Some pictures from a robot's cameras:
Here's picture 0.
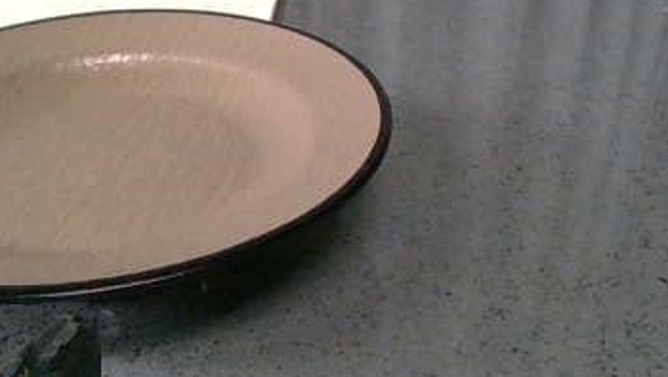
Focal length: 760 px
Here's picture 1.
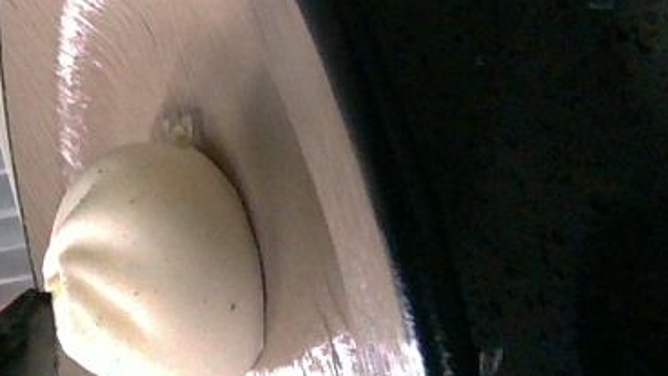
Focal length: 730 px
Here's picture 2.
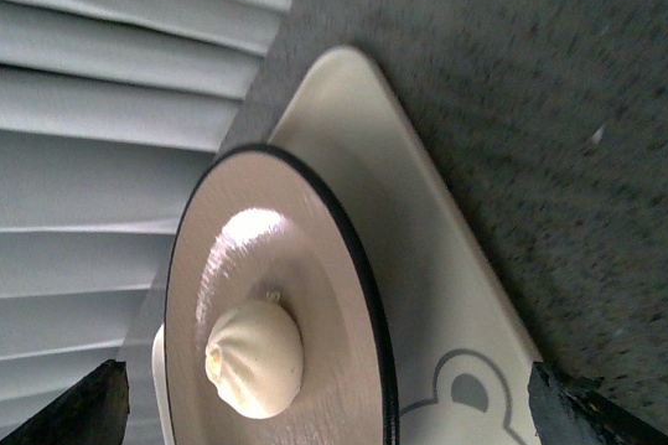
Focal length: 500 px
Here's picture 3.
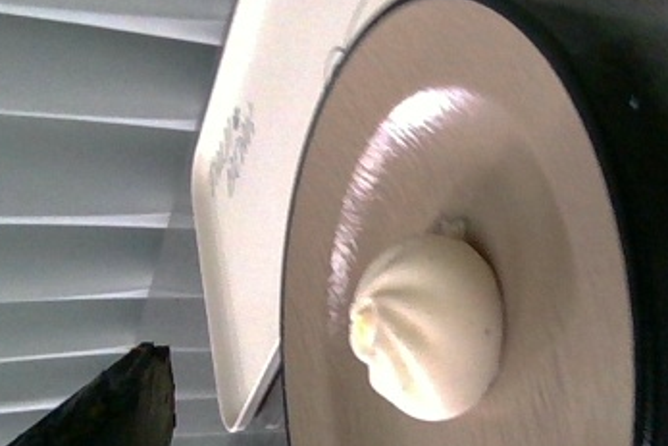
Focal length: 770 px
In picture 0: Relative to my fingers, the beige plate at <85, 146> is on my left.
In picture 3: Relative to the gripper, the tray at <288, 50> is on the left.
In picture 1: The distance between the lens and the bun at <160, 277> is 129 mm.
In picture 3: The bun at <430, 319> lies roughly 126 mm from the fingertips.
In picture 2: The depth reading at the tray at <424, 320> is 195 mm.
